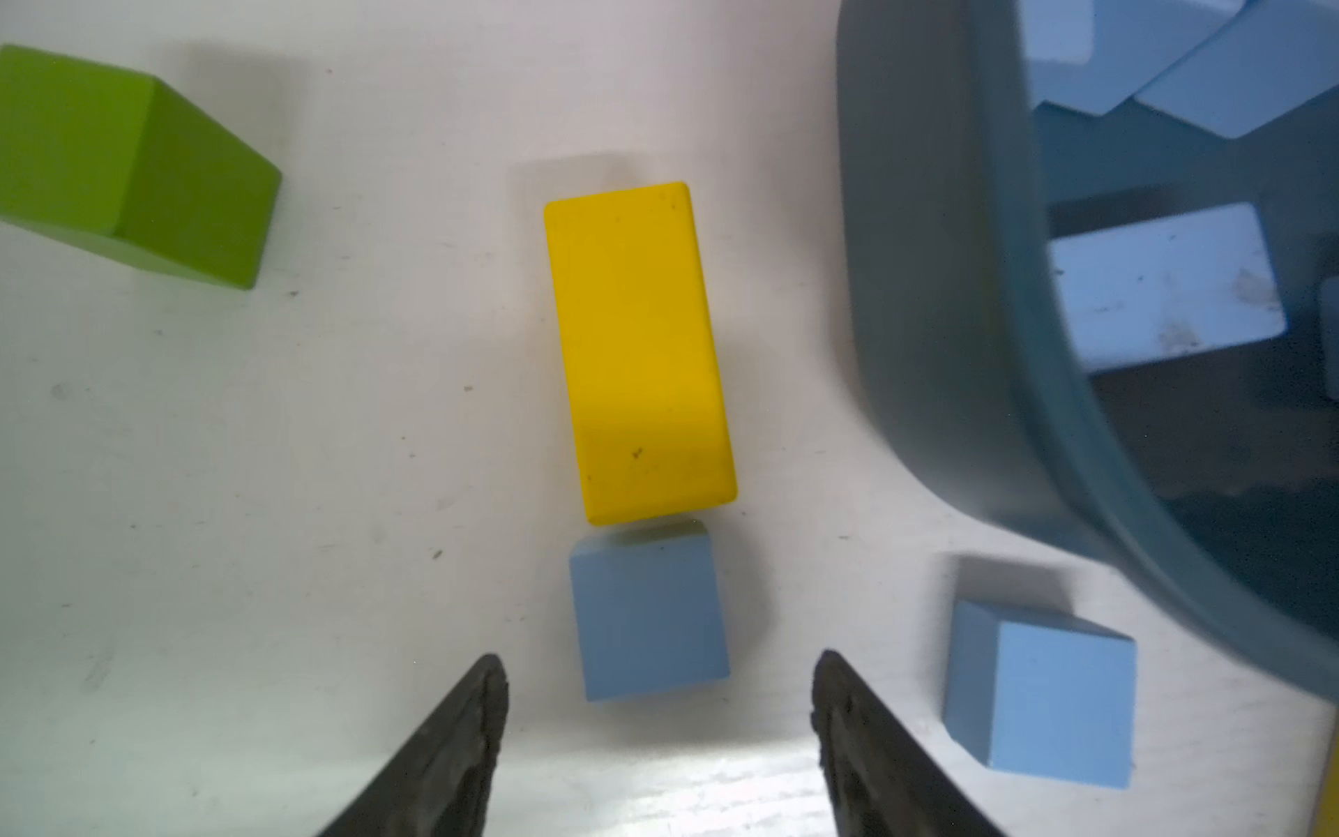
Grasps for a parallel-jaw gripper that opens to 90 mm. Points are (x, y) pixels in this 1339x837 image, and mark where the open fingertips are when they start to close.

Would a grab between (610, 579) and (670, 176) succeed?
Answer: Yes

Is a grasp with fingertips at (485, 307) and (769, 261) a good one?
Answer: No

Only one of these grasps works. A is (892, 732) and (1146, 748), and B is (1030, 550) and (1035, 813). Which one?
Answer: A

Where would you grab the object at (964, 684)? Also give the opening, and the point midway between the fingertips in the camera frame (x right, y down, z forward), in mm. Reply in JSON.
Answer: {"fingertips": [[891, 710], [1147, 649]], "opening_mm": 61, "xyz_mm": [82, 57, 107]}

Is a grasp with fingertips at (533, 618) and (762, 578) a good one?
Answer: Yes

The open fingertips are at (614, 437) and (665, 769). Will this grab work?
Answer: No

